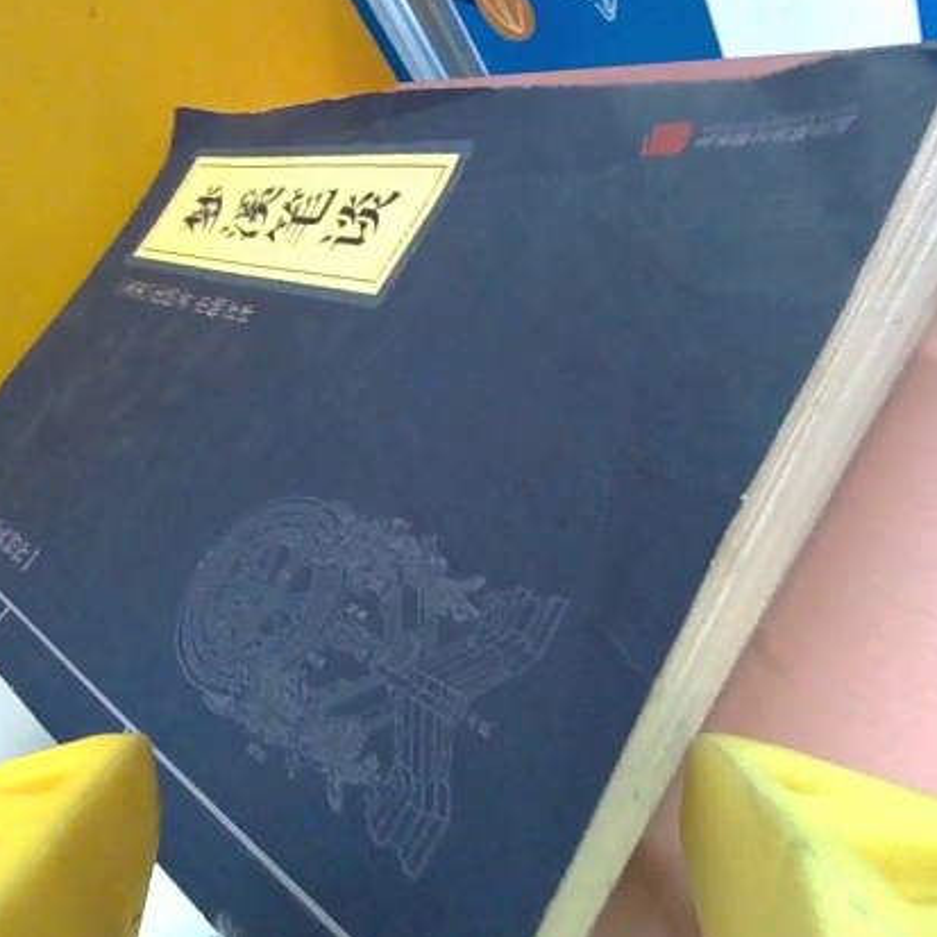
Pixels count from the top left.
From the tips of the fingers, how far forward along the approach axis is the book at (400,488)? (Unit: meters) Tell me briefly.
The along-axis distance from the fingertips to the book at (400,488) works out to 0.040 meters.

